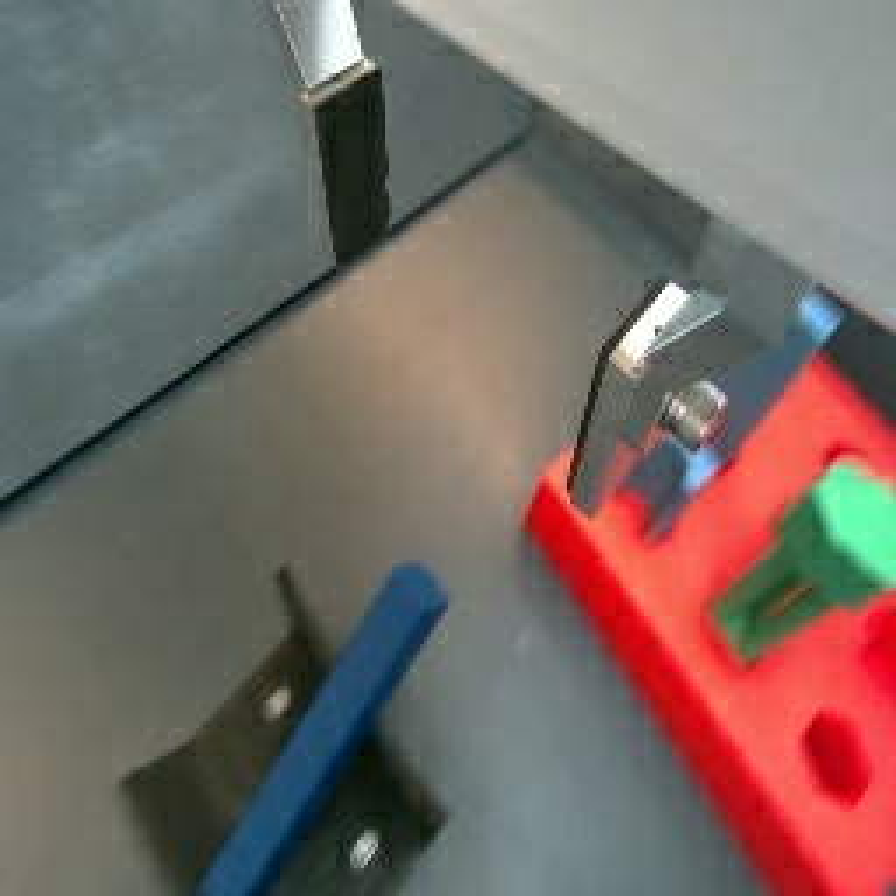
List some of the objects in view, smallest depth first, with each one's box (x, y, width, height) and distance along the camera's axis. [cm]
green plastic peg: [710, 462, 186, 200], 22.6 cm
blue bar: [200, 564, 248, 332], 22.9 cm
red block with holes: [528, 360, 368, 536], 29.2 cm
black metal bracket: [122, 570, 322, 326], 29.3 cm
blue bar: [623, 287, 221, 252], 31.4 cm

